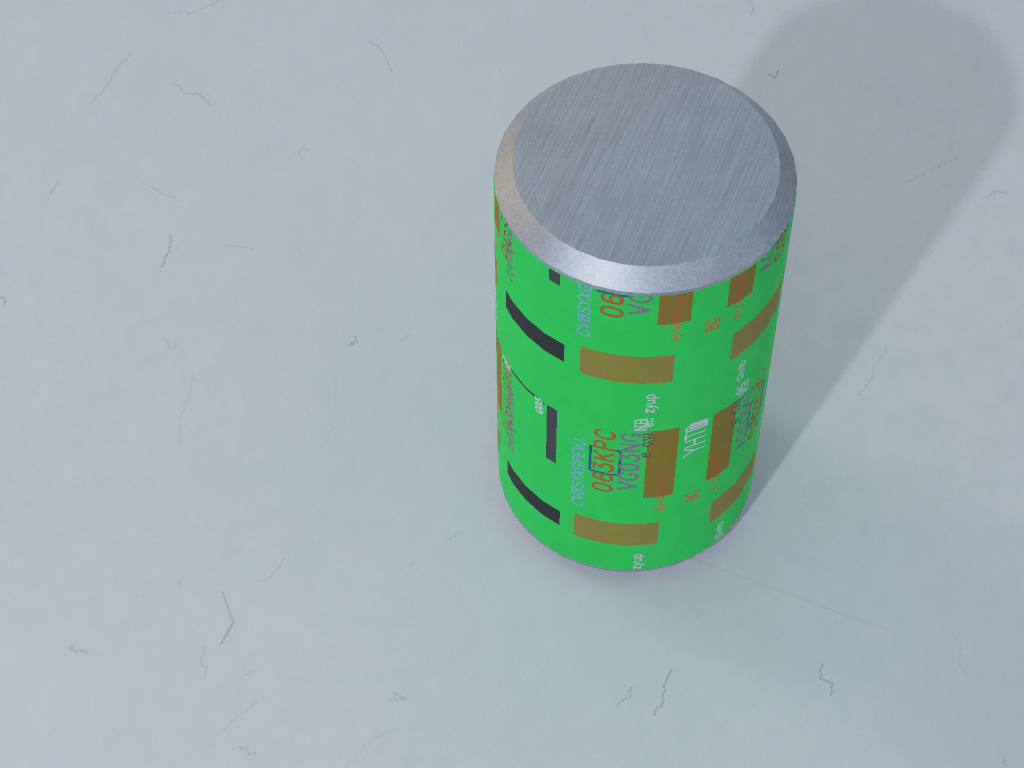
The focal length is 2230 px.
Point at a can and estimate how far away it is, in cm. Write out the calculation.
Position in the image: (636, 309)
Edge pixels: (496, 317), (777, 317)
Apparent span = 777 - 496 = 281 px
True span ~ 6.4 cm
Depth = focal length * true span / apparent span = 2230 * 6.4 / 281 = 50.8 cm
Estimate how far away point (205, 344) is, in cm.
60.7
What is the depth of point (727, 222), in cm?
47.3
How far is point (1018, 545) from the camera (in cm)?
56.9
